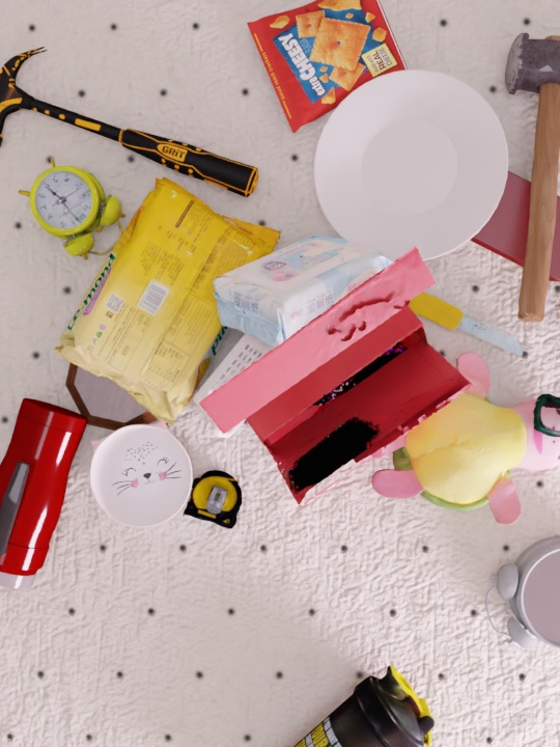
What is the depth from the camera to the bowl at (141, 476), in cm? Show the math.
Opposite edges: (89, 477), (193, 477)
Real size parallel to the image plane ≈ 11.8 cm
Size in pixels = 193 − 89 = 104 px
Focal length ≈ 950 px
Distance from the camera = focal length × real size / size in pixels = 950 × 11.8 / 104 = 107.8 cm
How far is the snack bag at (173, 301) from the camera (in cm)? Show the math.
Opposite edges: (209, 205), (112, 382)
Real size parallel to the image plane ≈ 22.0 cm
Size in pixels = √((209 − 112)² + (382 − 205)²) = 202 px
Distance from the camera = focal length × real size / size in pixels = 950 × 22.0 / 202 = 103.5 cm
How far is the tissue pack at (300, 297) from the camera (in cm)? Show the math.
Opposite edges: (221, 324), (371, 249)
Real size parallel to the image plane ≈ 17.6 cm
Size in pixels = √((371 − 221)² + (324 − 249)²) = 168 px
Distance from the camera = focal length × real size / size in pixels = 950 × 17.6 / 168 = 99.5 cm
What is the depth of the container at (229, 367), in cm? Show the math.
Opposite edges: (254, 338), (216, 436)
Real size parallel to the image plane ≈ 11.8 cm
Size in pixels = √((254 − 216)² + (436 − 338)²) = 105 px
Distance from the camera = focal length × real size / size in pixels = 950 × 11.8 / 105 = 106.8 cm
